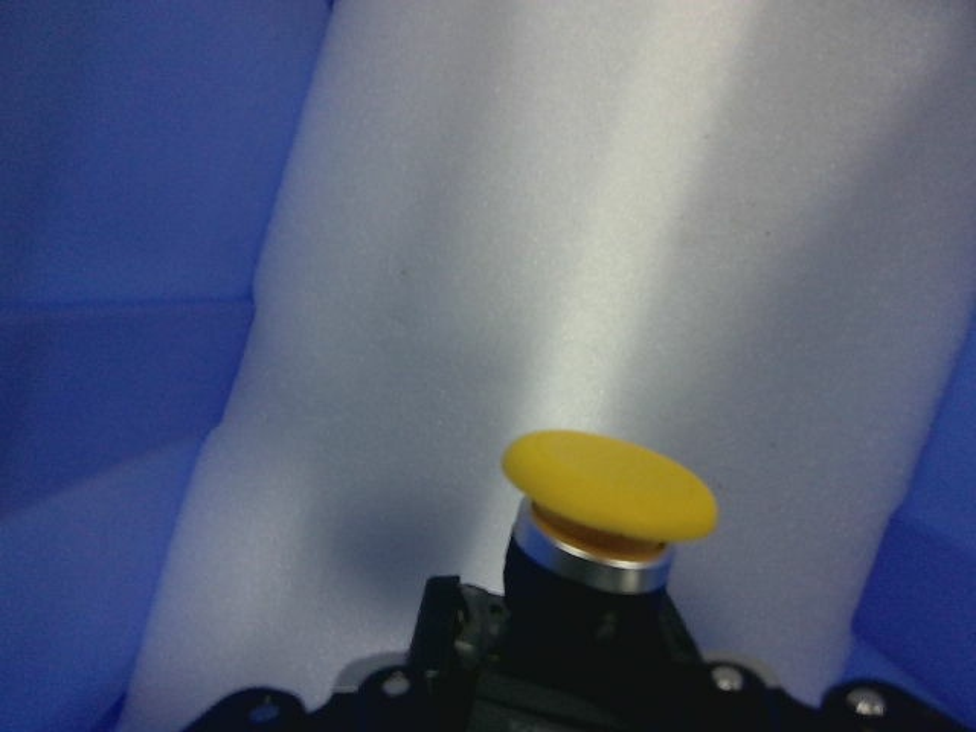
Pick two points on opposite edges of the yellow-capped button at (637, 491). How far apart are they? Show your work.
Real size: about 4.5 cm
Endpoints: (502, 462), (717, 509)
Size in the image = sqrt((717 - 502)^2 + (509 - 462)^2) = 220 px
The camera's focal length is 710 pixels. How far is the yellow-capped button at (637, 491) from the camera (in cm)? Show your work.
Depth = focal length * real size / size in the image = 710 * 4.5 / 220 = 14.5 cm
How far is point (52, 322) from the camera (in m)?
0.100
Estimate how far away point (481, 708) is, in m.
0.120
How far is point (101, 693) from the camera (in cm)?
16.7
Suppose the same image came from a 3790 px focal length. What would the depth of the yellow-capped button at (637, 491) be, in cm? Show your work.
Depth = focal length * real size / size in the image = 3790 * 4.5 / 220 = 77.5 cm
